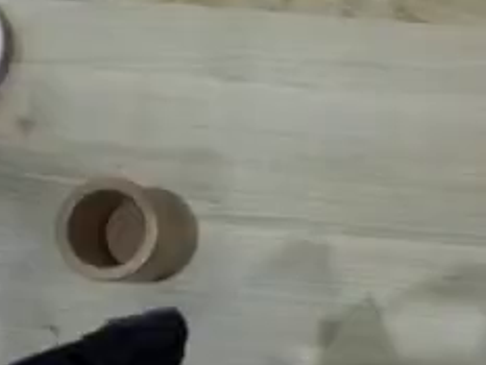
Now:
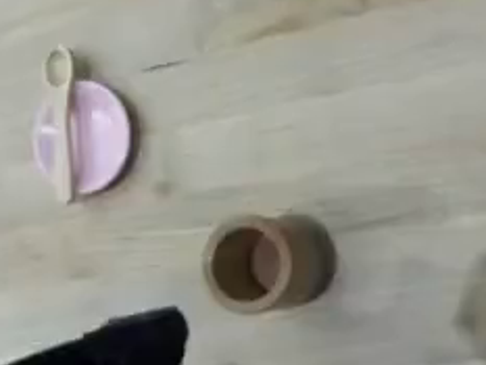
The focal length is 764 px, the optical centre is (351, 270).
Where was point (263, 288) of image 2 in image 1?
[113, 258]
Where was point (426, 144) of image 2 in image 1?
[313, 157]
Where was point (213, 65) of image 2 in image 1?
[114, 14]
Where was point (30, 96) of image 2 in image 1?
out of view
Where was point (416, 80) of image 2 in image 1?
[318, 92]
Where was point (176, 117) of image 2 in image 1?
[58, 54]
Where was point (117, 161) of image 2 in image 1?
out of view
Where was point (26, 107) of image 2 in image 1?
out of view
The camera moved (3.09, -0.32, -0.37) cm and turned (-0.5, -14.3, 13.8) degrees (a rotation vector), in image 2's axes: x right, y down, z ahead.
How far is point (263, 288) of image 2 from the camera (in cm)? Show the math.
In image 1: (113, 258)
Lens distortion: small
Without the rotation = (113, 258) rotated by (0.5, 14.3, -13.8) degrees = (312, 284)
Shift in x = 312 - 263 = 49 px
Pixels from centre = 312 - 351 = -39 px
Depth = (focal length * move right - pixels from centre * move ahead) / shift = (764 * 3.09 - (-39) * (-0.37)) / 49 = (2360.76 - 14.43) / 49 = 2346.33 / 49 = 47.9 cm
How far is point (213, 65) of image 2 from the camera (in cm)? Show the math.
In image 1: (114, 14)
Lens distortion: small
Without the rotation = (114, 14) rotated by (0.5, 14.3, -13.8) degrees = (258, 59)
Shift in x = 258 - 213 = 45 px
Pixels from centre = 258 - 351 = -93 px
Depth = (focal length * move right - pixels from centre * move ahead) / shift = (764 * 3.09 - (-93) * (-0.37)) / 45 = (2360.76 - 34.41) / 45 = 2326.35 / 45 = 51.7 cm
